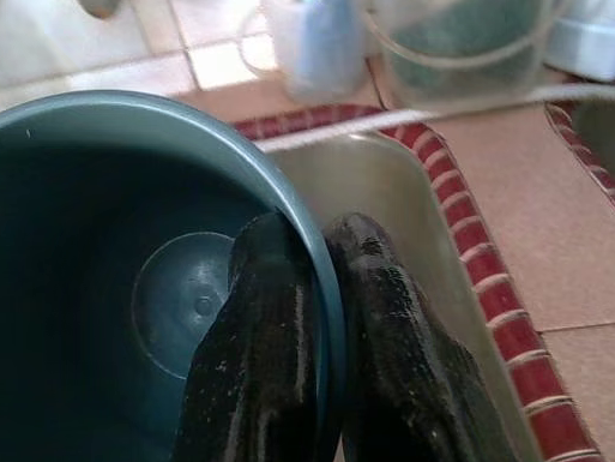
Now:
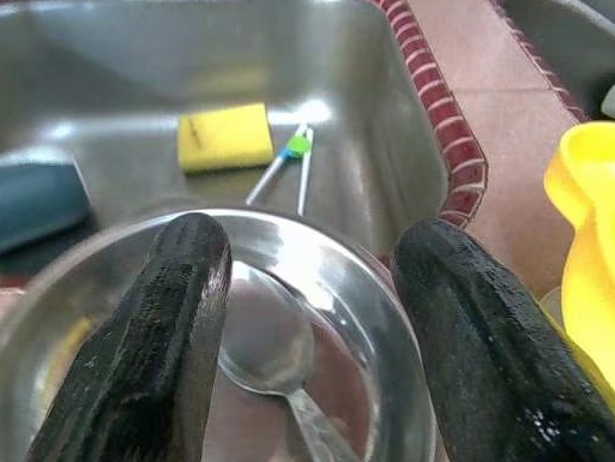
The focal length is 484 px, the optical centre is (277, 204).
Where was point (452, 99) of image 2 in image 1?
[536, 352]
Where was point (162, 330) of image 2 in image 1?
on the gripper
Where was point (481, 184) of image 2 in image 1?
out of view
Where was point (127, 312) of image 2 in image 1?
on the gripper
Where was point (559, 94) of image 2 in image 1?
out of view
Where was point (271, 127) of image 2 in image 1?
hidden
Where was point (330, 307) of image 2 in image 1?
out of view
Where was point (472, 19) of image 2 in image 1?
[542, 175]
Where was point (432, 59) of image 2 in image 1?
[495, 265]
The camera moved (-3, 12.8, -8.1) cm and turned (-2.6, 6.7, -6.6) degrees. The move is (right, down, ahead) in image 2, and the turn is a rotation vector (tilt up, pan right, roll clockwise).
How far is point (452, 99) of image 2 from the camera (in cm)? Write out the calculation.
Same point in image 1: (536, 352)
Lens distortion: small
Corrected for the turn = (536, 352) rotated by (2.6, -6.7, 6.6) degrees = (449, 345)
Disparity in y = 345 - 99 = 246 px
Pixels from centre = 345 - 204 = 141 px
Depth = (focal length * move down - pixels from centre * move ahead) / disparity = (484 * 12.8 - 141 * (-8.1)) / 246 = (6195.2 - (-1142.1)) / 246 = 7337.3 / 246 = 29.8 cm
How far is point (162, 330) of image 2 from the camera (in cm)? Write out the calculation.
Same point in image 1: it moves with the camera, so can't triangulate
Depth: about 6.5 cm
